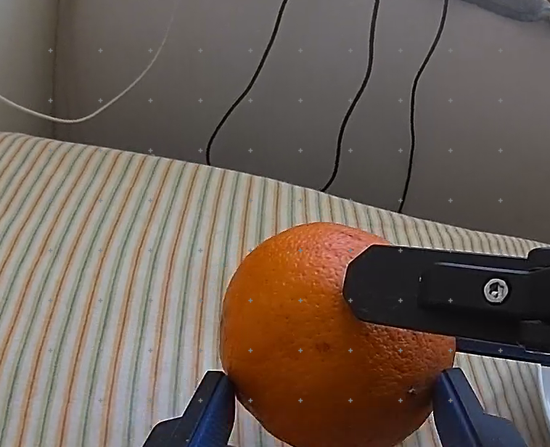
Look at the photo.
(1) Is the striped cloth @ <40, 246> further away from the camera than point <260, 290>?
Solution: yes
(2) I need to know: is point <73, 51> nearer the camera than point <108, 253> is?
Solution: no
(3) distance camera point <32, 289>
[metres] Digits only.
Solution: 0.196
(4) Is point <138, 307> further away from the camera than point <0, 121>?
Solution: no
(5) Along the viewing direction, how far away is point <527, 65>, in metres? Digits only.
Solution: 0.389
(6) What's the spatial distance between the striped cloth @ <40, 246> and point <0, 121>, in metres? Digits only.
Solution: 0.185
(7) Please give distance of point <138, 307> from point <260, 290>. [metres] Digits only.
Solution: 0.116
